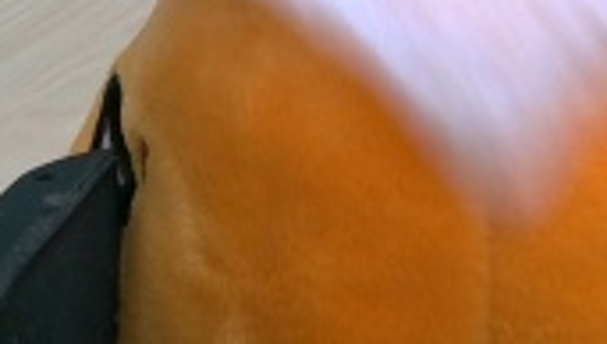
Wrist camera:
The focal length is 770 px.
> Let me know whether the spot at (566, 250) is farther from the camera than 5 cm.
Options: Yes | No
Yes
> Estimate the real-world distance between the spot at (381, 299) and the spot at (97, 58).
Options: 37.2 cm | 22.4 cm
22.4 cm
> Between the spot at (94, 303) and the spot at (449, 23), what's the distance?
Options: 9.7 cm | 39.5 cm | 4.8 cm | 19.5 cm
4.8 cm
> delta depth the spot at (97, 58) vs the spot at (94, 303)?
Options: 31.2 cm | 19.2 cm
19.2 cm
